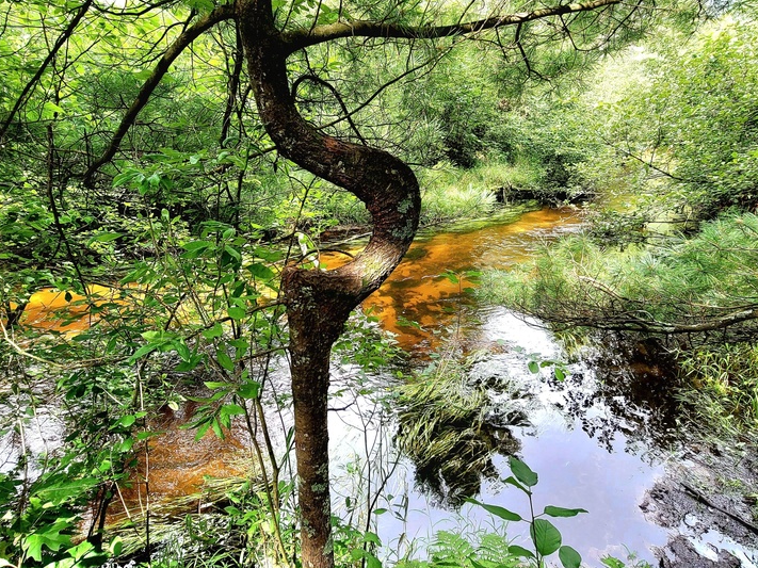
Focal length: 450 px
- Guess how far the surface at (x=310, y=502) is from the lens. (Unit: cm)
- The camera is 105.2 cm from the surface at (x=310, y=502).
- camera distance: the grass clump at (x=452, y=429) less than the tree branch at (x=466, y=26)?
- No.
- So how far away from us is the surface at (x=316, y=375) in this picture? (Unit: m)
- Depth: 1.051 m.
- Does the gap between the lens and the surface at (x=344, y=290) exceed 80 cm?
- Yes.
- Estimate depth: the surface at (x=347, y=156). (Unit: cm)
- Approximately 109.9 cm.
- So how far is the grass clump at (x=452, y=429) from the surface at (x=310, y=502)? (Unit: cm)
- approx 122.3 cm
